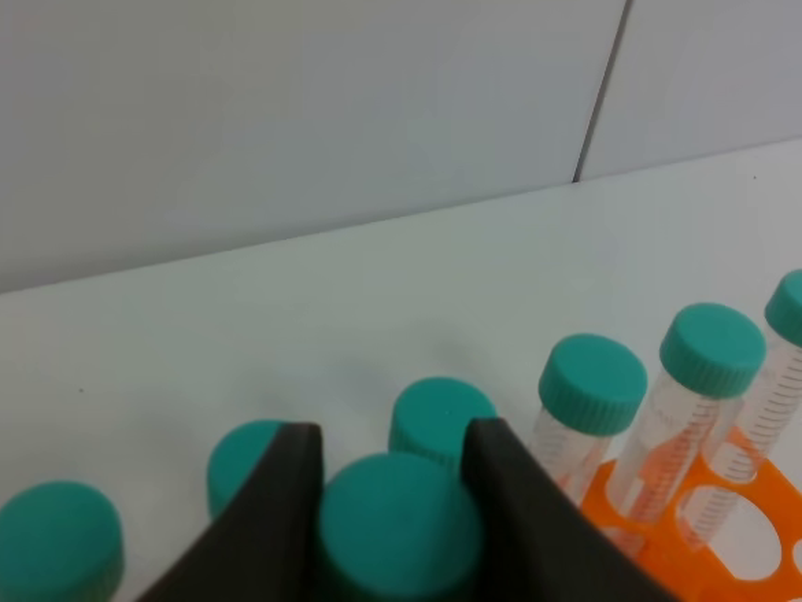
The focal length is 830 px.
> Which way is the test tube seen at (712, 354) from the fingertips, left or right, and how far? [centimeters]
Right: 6.4 centimetres
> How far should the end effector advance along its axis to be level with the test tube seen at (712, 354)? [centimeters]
4.4 centimetres
